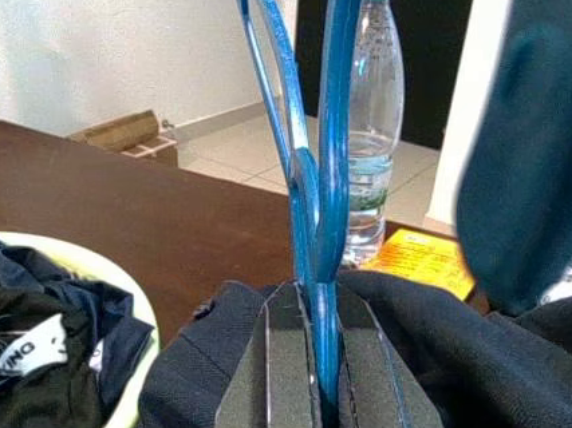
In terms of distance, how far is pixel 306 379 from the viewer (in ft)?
0.251

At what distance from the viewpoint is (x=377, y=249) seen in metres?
0.594

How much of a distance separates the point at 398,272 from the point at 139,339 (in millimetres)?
317

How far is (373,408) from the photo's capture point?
0.073m

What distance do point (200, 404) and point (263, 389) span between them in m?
0.112

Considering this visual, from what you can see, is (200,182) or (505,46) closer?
(505,46)

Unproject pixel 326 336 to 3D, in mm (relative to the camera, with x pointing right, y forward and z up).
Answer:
(6, 86, -19)

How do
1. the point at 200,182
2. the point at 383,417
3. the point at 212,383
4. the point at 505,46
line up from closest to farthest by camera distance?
1. the point at 383,417
2. the point at 505,46
3. the point at 212,383
4. the point at 200,182

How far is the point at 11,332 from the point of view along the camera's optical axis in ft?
1.206

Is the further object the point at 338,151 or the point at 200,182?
the point at 200,182

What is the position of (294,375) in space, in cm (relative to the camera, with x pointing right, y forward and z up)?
(0.1, 7.7, -2.3)

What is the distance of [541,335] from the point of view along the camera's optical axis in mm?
244

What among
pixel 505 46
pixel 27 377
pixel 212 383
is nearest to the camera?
pixel 505 46

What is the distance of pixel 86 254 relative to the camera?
16.83 inches

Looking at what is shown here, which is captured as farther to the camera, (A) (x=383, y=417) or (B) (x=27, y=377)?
(B) (x=27, y=377)

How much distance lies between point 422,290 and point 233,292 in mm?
83

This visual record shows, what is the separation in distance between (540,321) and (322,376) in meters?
0.203

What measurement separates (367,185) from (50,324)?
0.315 m

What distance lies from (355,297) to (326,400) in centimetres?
2.2

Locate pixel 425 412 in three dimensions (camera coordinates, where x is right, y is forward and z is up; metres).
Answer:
(0.020, 0.076, -0.028)

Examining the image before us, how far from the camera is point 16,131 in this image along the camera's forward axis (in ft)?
3.022

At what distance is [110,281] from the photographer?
40.5 cm

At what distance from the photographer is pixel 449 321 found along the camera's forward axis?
0.212 meters
